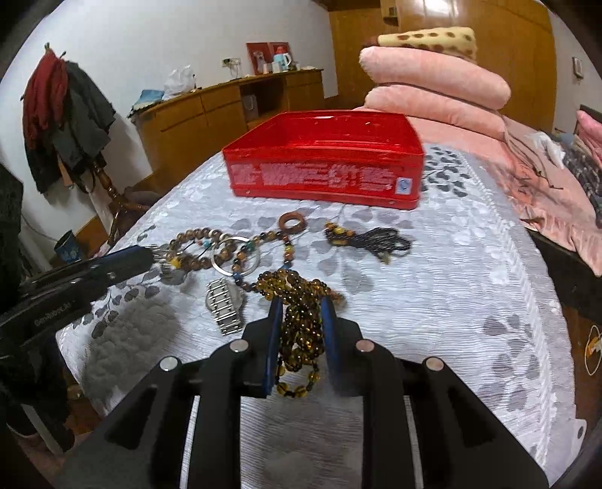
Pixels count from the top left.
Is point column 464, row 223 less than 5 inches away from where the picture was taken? No
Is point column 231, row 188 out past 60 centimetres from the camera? No
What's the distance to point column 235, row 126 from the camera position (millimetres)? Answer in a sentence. Point column 235, row 126 has a depth from the camera of 1648 millimetres.
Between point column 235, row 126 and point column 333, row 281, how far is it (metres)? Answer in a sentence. The distance separating point column 333, row 281 and point column 235, row 126 is roughly 1.866 metres.
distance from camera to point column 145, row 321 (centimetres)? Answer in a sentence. From the viewpoint of this photo, point column 145, row 321 is 16.9 centimetres away.
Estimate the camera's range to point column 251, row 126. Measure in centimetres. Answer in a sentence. From where the picture was taken, point column 251, row 126 is about 176.7 centimetres away.
